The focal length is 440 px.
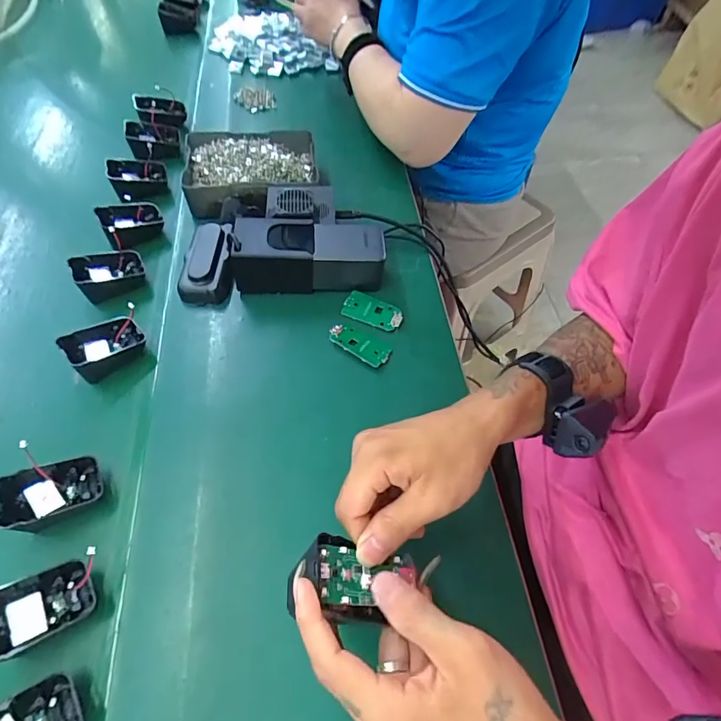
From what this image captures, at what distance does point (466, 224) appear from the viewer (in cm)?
76.5

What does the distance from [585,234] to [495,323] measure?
584 mm

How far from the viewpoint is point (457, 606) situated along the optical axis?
0.480 meters

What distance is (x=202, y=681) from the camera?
11.59 inches

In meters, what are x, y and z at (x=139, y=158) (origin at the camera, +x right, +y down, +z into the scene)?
(-0.295, -0.269, 0.594)

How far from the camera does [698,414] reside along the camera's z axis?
0.281 meters

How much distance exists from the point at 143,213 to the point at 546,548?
576 mm

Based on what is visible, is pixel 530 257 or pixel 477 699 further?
pixel 530 257

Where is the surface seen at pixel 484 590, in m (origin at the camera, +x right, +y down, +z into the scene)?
(0.136, 0.252, 0.486)

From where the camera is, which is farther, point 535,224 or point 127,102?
point 535,224

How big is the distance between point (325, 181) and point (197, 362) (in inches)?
11.24

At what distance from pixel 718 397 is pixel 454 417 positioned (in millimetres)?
151

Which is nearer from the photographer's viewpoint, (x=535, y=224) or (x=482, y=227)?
(x=482, y=227)

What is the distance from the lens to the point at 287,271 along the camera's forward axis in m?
0.464

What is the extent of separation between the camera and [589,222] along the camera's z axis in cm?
170.1

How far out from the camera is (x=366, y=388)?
1.407ft

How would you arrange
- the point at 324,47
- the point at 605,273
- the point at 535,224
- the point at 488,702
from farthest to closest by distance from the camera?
1. the point at 535,224
2. the point at 324,47
3. the point at 605,273
4. the point at 488,702

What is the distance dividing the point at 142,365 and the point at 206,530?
178 millimetres

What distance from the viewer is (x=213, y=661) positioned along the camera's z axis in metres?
0.300

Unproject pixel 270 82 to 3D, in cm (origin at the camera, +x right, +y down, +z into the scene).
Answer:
(-15.6, -48.0, 76.6)

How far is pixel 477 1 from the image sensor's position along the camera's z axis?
1.564 feet

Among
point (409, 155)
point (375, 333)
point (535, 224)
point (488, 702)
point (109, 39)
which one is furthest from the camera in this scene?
point (109, 39)

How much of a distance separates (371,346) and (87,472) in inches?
10.76
